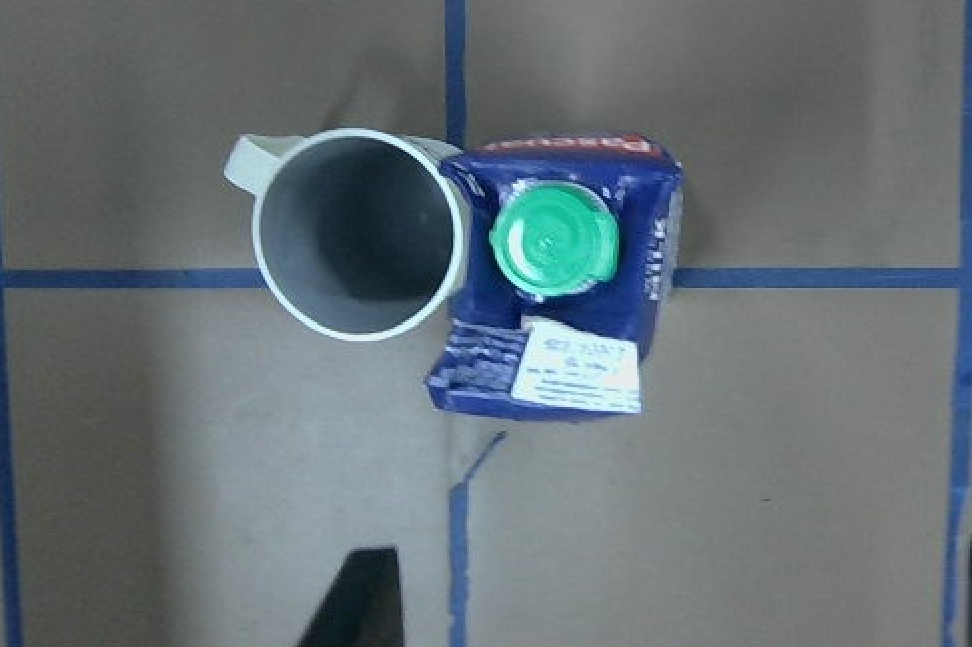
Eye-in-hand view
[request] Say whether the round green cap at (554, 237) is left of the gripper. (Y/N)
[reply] Y.
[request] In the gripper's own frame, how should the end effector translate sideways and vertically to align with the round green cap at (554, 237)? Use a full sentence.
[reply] To line the gripper up with the round green cap at (554, 237) in its own frame, it should move 0.027 m to the left and 0.047 m up.
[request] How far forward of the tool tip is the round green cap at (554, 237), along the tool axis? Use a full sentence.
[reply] The approach depth from the fingertips to the round green cap at (554, 237) is about 0.097 m.
